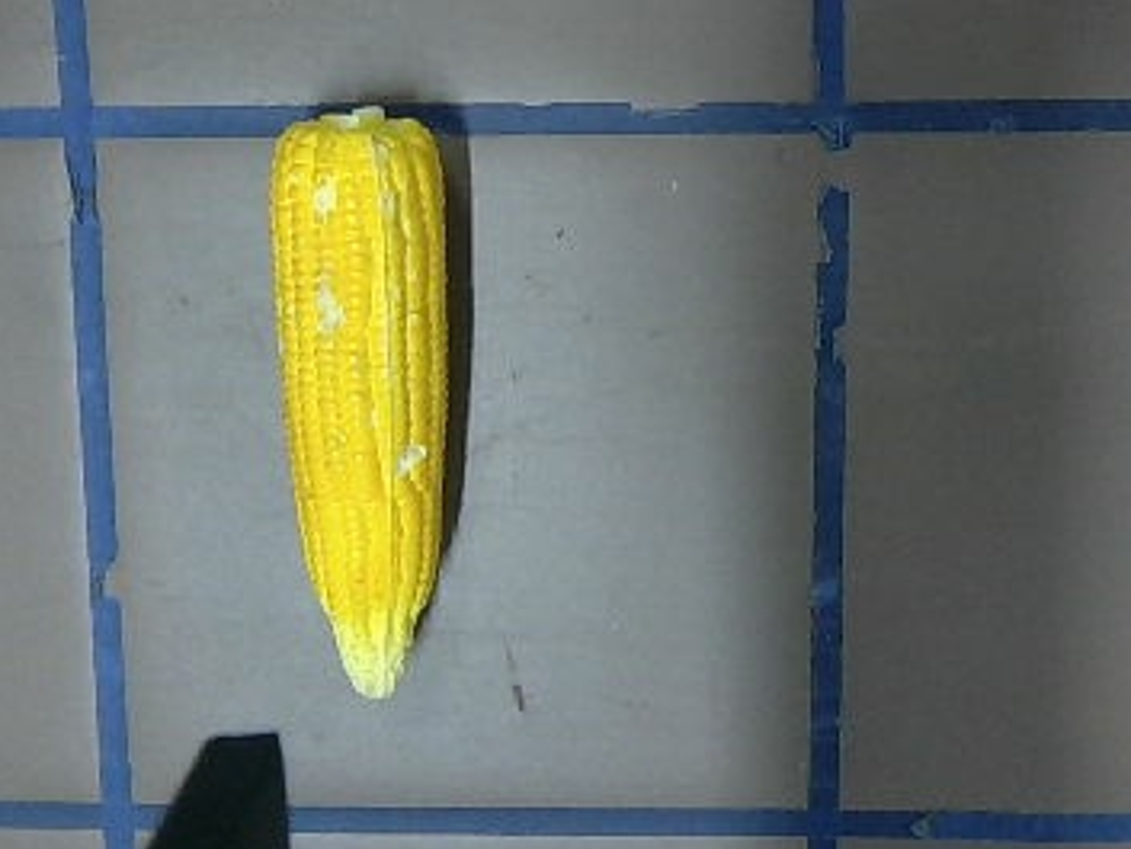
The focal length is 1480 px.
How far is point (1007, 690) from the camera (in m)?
0.49
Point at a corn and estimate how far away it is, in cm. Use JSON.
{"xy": [357, 200], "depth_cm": 42.7}
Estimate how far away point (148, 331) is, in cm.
48.4
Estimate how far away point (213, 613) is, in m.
0.50
